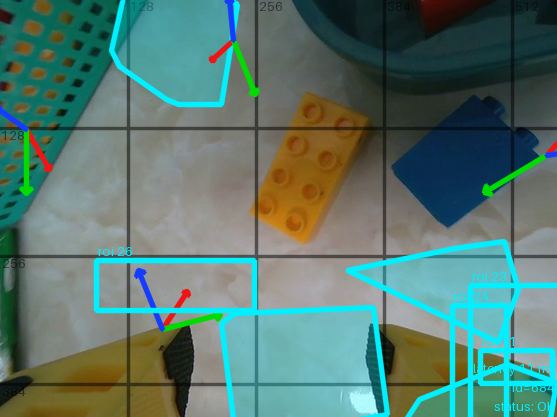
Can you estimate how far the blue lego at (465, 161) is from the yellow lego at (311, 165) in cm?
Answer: Roughly 6.2 centimetres
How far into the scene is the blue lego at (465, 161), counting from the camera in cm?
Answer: Roughly 12.3 centimetres
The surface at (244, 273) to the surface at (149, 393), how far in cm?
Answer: Roughly 12.6 centimetres
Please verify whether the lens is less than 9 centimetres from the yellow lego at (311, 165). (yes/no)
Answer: No
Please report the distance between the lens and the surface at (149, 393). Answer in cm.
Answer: Roughly 6.5 centimetres
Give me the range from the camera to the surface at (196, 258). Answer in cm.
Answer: Roughly 20.0 centimetres
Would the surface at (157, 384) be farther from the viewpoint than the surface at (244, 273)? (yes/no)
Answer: No
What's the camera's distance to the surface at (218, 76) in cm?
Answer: Roughly 19.1 centimetres
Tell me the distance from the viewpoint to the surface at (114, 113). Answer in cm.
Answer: Roughly 21.7 centimetres
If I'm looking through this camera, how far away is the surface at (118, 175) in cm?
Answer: Roughly 21.8 centimetres
